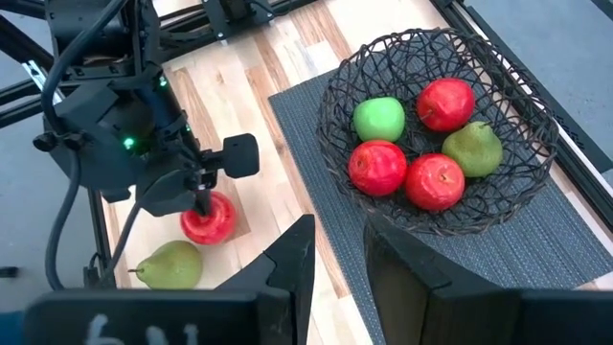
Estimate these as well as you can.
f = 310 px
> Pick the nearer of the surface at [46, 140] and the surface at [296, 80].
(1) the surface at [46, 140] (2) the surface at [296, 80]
(1) the surface at [46, 140]
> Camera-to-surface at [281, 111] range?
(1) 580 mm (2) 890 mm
(1) 580 mm
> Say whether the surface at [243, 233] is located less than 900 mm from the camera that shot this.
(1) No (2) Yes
(2) Yes
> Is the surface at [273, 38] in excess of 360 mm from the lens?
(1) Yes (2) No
(1) Yes
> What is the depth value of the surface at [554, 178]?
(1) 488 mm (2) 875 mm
(1) 488 mm
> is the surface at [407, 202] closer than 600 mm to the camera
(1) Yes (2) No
(1) Yes
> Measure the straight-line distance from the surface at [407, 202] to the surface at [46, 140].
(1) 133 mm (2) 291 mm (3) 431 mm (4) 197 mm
(3) 431 mm
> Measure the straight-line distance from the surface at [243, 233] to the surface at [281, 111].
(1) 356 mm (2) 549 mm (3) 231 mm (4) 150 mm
(3) 231 mm
